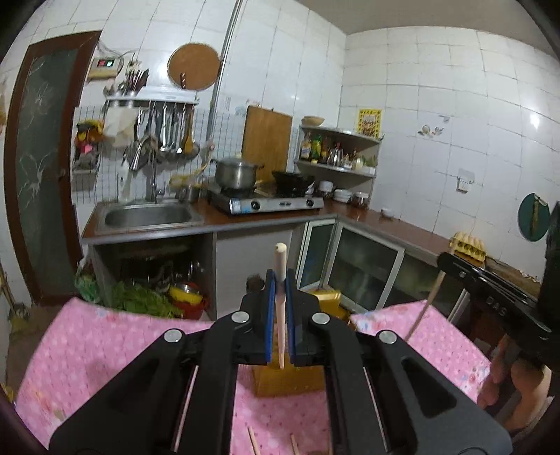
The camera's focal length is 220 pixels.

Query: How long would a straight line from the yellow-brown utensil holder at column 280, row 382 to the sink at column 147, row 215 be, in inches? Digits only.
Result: 39.2
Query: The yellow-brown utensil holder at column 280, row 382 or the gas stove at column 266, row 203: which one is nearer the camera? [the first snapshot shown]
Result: yellow-brown utensil holder
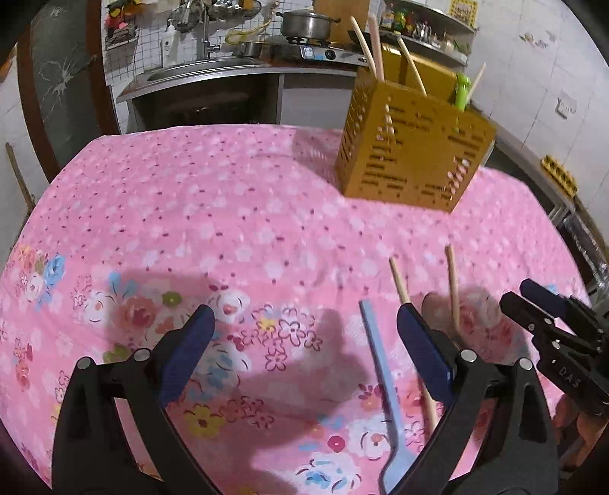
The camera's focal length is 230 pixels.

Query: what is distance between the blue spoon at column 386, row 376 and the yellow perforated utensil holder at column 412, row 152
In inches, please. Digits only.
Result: 7.9
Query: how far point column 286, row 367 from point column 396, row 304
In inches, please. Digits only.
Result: 3.8
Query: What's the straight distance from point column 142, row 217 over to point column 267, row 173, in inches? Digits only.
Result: 5.7
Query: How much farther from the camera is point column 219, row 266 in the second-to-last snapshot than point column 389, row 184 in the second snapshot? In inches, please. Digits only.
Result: 33.9
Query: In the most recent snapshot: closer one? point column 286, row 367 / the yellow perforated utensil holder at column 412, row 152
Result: point column 286, row 367
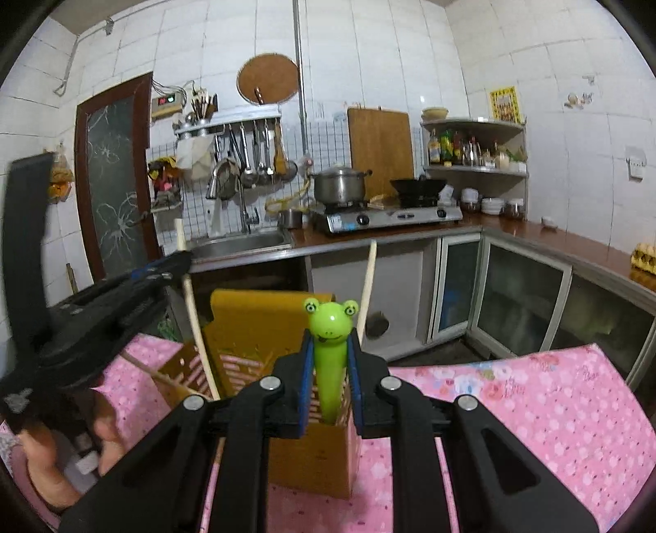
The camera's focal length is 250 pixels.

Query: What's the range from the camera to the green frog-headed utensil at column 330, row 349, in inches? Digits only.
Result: 4.1
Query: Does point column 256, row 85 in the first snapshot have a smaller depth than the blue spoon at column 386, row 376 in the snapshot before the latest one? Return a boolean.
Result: false
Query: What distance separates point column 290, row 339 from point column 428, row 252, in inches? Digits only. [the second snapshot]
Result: 6.2
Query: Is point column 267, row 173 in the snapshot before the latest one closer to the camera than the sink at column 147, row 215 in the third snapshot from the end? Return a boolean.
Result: true
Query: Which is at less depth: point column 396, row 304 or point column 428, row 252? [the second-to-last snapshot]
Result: point column 396, row 304
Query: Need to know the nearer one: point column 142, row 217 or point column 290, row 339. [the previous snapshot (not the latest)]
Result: point column 290, row 339
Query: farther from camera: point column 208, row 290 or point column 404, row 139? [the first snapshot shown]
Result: point column 404, row 139
